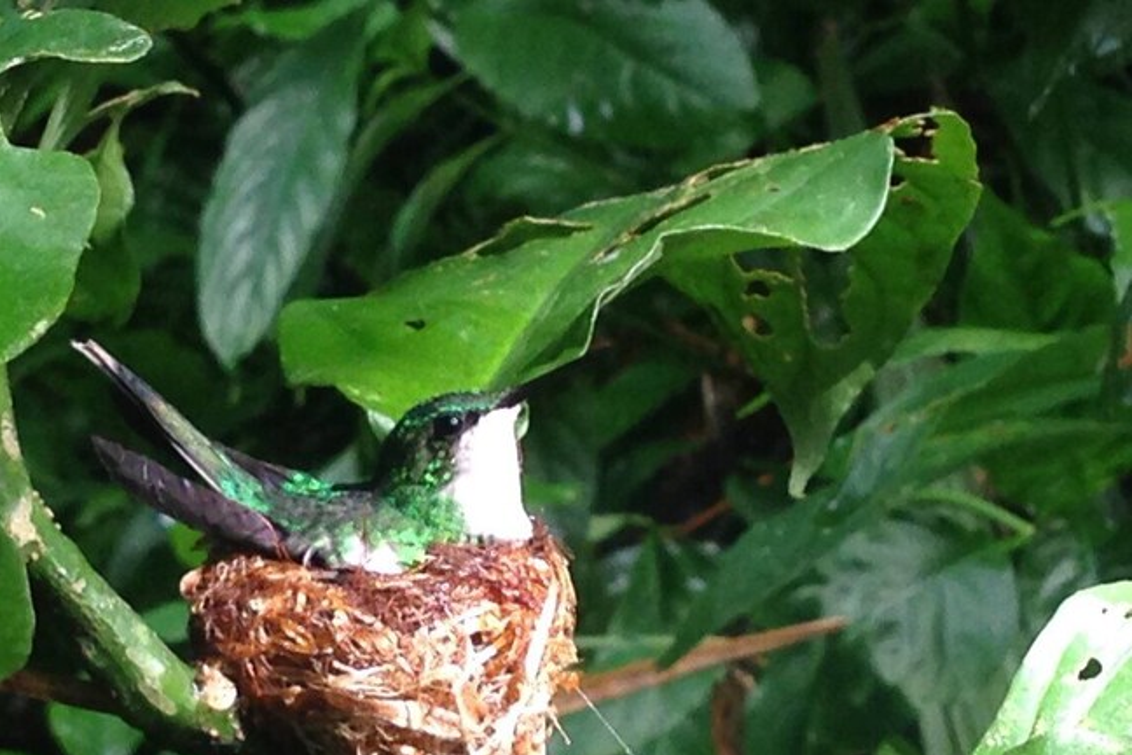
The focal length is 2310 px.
1. If I drew a straight line from the hummingbird at (320, 514) to the green leaf at (573, 278), how long would it be?
6 centimetres
2. How far does the camera sit from point (537, 663)?
29 centimetres
3. Estimate the distance from the camera to the green leaf at (573, 278).
28 centimetres
4. please estimate depth for the hummingbird at (320, 514)
32 centimetres
5. Answer this for the image: point (1110, 408) closer to the camera than point (923, 62)?
yes
